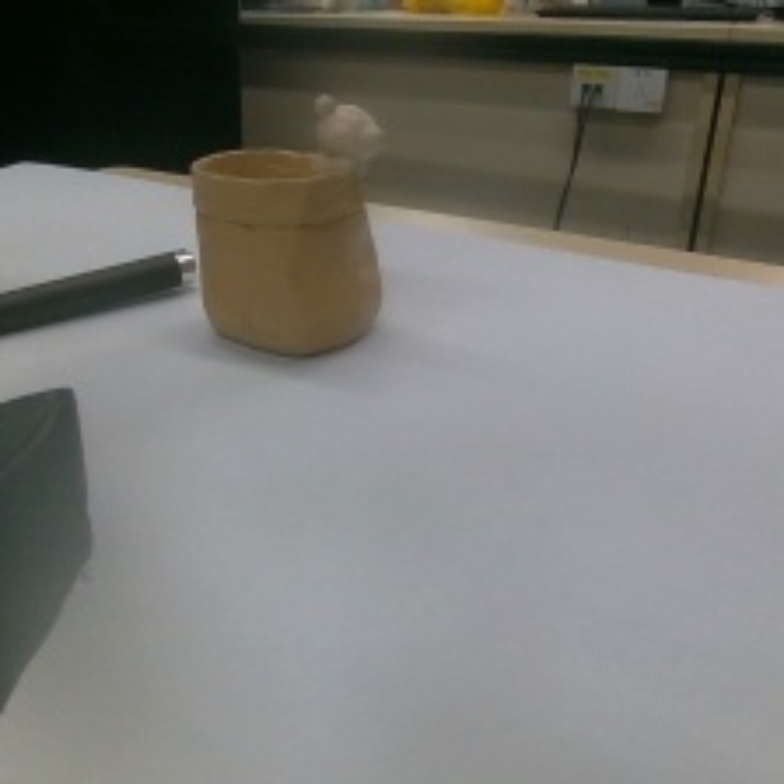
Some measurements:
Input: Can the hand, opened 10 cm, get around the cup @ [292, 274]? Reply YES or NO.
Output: YES
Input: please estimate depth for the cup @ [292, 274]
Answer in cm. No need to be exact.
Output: The depth is 32 cm.
